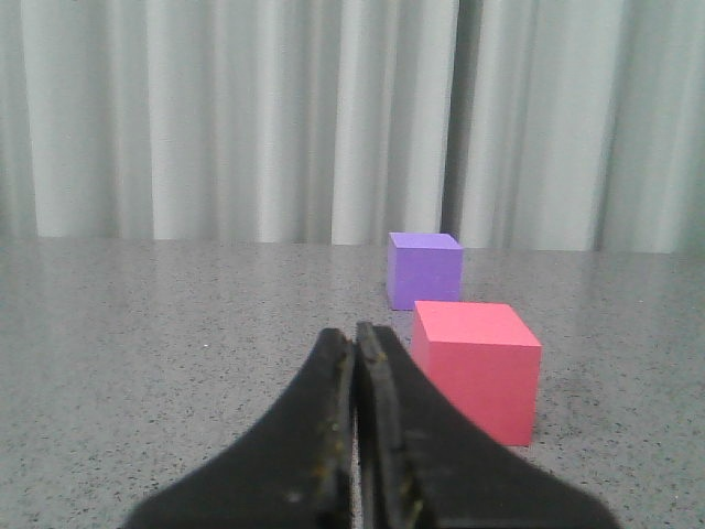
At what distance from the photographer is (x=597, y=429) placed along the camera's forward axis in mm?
315

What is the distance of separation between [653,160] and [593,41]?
188 millimetres

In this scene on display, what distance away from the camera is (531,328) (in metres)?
0.458

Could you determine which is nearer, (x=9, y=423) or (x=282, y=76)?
(x=9, y=423)

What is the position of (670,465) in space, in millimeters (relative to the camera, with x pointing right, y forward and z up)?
(166, 285, -118)

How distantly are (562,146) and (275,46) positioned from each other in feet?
1.285

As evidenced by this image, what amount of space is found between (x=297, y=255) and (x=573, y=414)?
38.6 centimetres

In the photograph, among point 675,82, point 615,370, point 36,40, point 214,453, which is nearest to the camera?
point 214,453

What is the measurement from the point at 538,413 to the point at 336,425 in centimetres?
28.7

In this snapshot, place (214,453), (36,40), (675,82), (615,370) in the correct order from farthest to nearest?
1. (675,82)
2. (36,40)
3. (615,370)
4. (214,453)

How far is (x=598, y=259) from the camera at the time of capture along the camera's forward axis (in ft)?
2.262

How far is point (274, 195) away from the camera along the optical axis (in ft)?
2.264

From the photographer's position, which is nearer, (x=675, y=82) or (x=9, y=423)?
(x=9, y=423)

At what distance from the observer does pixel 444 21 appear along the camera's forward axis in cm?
65.2

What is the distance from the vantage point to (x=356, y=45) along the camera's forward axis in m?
0.646

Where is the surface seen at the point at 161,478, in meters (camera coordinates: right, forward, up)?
(-0.091, 0.259, -0.113)

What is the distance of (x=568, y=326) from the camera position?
464 millimetres

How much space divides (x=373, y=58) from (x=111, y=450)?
1.733ft

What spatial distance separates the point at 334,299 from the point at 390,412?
426 millimetres

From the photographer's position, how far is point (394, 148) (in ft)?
2.316

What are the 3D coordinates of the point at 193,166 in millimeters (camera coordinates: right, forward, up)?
(-204, 690, 93)

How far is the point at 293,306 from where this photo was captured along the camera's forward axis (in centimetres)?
48.3
